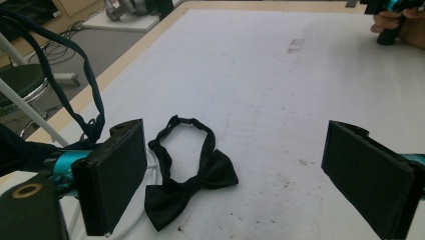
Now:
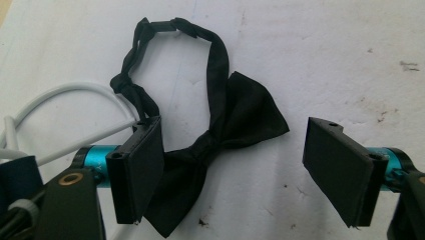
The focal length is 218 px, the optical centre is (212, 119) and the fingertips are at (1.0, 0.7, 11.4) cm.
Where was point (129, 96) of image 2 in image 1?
[157, 151]
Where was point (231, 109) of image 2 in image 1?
[209, 166]
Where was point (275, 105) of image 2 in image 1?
[233, 169]
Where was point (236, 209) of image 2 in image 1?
[201, 223]
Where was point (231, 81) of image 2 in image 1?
[213, 153]
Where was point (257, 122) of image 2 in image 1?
[222, 175]
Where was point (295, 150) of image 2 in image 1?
[241, 195]
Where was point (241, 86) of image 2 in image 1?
[217, 156]
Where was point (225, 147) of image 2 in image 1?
[203, 186]
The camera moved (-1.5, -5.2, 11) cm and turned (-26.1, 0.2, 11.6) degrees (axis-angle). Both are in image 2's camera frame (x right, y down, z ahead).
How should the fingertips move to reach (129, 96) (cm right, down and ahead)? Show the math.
Same point in image 1: (157, 151)
Lens distortion: small
Corrected for the turn = (157, 151) rotated by (26.1, -0.2, -11.6) degrees = (152, 61)
Disparity in y = 61 - 96 = -35 px
Pixels from centre = 61 - 119 = -58 px
Depth = (focal length · move down - pixels from centre · move ahead) / disparity = (218 · (-5.2) - (-58) · 11) / (-35) = (-1133.6 - (-638)) / (-35) = -495.6 / (-35) = 14.2 cm
Right of the camera = (x - centre x) · depth / focal length = (129 - 212) · 14.2 / 218 = -5.4 cm
Down from the camera = (y - centre y) · depth / focal length = (96 - 119) · 14.2 / 218 = -1.5 cm
Offset = (right, down, depth) - fingertips = (-5.4, -1.5, 14.2) - (1.0, 0.7, 11.4) = (-6.4, -2.2, 2.8) cm
Between the fingers? no
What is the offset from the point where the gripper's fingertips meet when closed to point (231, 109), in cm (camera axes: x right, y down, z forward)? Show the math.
Same point in image 1: (209, 166)
Lens distortion: small
Corrected for the turn = (209, 166) rotated by (26.1, -0.2, -11.6) degrees = (208, 65)
Disparity in y = 65 - 109 = -44 px
Pixels from centre = 65 - 119 = -54 px
Depth = (focal length · move down - pixels from centre · move ahead) / disparity = (218 · (-5.2) - (-54) · 11) / (-44) = (-1133.6 - (-594)) / (-44) = -539.6 / (-44) = 12.3 cm
Right of the camera = (x - centre x) · depth / focal length = (231 - 212) · 12.3 / 218 = 1.1 cm
Down from the camera = (y - centre y) · depth / focal length = (109 - 119) · 12.3 / 218 = -0.6 cm
Offset = (right, down, depth) - fingertips = (1.1, -0.6, 12.3) - (1.0, 0.7, 11.4) = (0.1, -1.3, 0.9) cm
Between the fingers? maybe
